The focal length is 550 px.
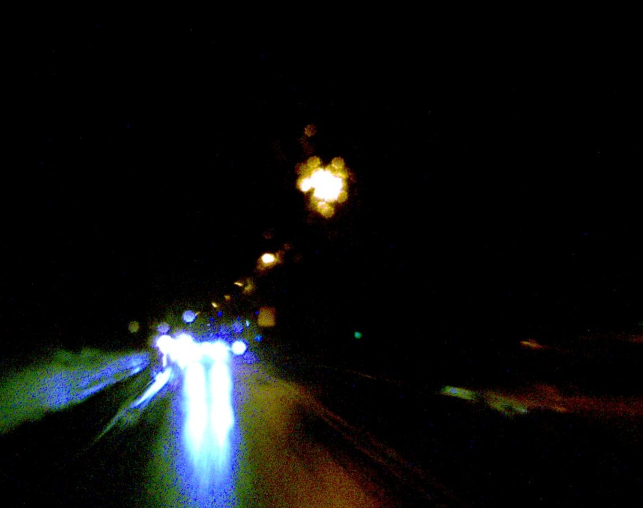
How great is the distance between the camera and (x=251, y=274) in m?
28.1

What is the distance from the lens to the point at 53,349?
968 centimetres

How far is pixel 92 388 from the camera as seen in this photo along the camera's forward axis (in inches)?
481

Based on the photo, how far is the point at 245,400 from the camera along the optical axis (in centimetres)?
1346

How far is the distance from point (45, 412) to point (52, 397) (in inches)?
21.4

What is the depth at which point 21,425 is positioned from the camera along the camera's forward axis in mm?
7331

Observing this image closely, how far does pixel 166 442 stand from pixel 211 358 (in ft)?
79.1

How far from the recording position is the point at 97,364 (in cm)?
1340

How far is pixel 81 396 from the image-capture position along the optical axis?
11.0 m

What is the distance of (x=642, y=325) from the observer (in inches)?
412

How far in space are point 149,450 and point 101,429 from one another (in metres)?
1.55

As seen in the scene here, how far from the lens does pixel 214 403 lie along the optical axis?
12485mm

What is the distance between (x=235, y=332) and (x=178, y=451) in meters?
50.6

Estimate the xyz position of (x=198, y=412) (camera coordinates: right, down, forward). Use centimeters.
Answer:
(-273, 335, 1120)

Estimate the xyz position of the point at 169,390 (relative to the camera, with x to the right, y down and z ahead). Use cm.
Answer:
(-482, 412, 1596)

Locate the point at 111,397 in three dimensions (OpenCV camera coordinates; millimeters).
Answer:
(-5304, 3493, 12579)
